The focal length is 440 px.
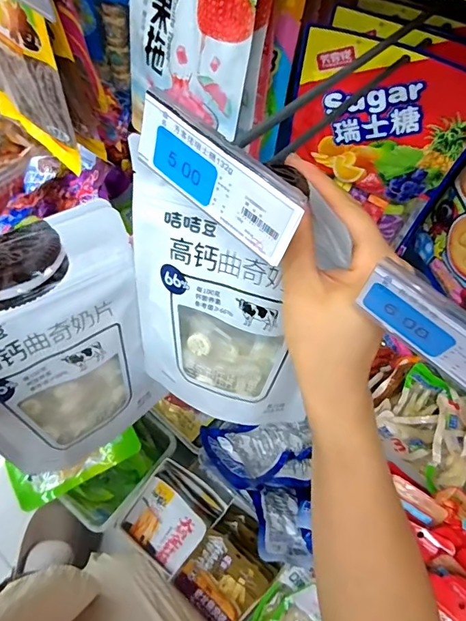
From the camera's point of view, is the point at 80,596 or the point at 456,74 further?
the point at 80,596

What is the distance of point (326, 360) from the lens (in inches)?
9.90

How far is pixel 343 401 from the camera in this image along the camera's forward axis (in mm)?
256

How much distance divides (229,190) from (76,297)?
6.12 inches

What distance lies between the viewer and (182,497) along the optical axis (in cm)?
58.8

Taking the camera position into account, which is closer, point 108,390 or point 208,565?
point 108,390

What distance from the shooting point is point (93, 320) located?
340 mm

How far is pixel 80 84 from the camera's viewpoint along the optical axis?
1.552 feet

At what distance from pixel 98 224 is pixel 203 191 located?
10.6 cm

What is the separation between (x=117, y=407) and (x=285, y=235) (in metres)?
0.27

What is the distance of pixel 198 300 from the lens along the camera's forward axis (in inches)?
12.76

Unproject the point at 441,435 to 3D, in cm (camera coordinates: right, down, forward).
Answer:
(27.5, 16.6, 58.4)

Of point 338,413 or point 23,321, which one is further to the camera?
point 23,321

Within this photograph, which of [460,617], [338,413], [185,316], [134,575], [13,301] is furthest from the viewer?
[134,575]

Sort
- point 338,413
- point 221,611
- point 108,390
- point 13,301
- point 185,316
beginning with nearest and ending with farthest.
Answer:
point 338,413 < point 13,301 < point 185,316 < point 108,390 < point 221,611

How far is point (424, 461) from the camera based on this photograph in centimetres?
58.1

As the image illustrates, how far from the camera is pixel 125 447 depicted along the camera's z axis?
1.836 ft

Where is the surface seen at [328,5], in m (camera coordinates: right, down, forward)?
(0.084, -0.269, 0.390)

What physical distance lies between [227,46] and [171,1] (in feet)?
0.23

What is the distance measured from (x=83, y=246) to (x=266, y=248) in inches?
5.72

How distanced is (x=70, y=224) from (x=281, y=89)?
0.27 metres

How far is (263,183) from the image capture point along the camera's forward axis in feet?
0.69

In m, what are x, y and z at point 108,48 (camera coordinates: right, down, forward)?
(-0.142, -0.300, 0.506)
